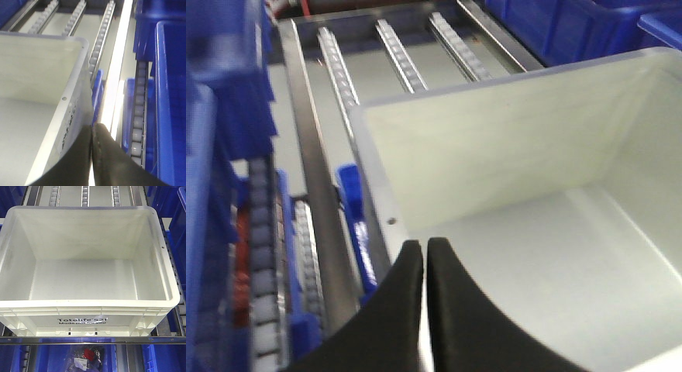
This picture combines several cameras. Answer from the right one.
to reach the bin at <496, 155> do the jaws go right? Write 1 for yes and 0 for no.
1
Along the direction of approach, how far does the bin at <496, 155> lie ahead of the tips? In m, please.
0.335
